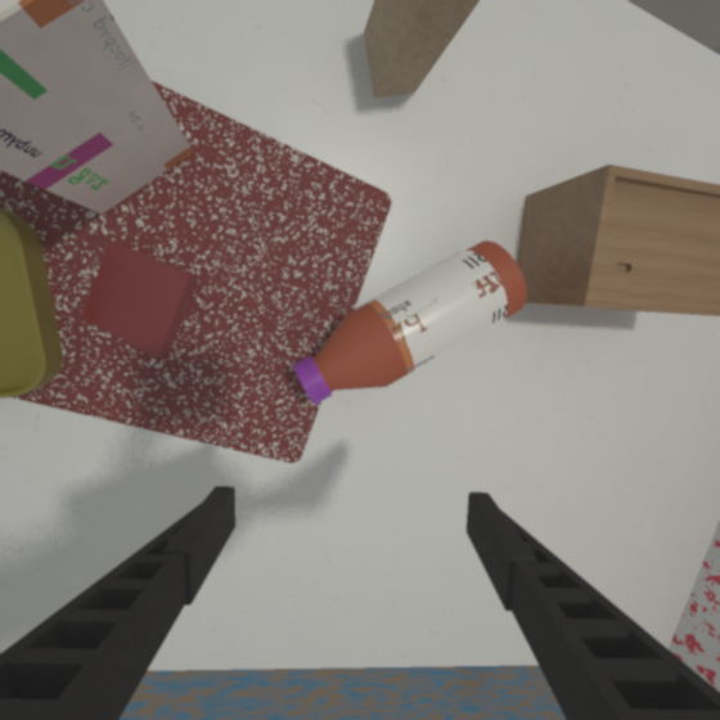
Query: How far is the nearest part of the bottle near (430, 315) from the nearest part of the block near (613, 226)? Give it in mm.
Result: 21
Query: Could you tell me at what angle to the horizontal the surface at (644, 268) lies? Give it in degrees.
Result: 0
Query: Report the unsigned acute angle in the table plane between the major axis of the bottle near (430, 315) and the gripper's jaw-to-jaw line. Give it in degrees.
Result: 29
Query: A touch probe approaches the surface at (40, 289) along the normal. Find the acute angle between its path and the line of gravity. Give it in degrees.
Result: 90
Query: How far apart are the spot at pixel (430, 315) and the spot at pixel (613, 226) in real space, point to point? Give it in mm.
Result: 125
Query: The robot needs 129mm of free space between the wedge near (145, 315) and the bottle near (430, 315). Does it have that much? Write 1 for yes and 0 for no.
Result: 0
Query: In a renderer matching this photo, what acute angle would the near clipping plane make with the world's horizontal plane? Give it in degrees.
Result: 17
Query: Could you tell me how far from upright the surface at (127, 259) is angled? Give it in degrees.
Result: 63
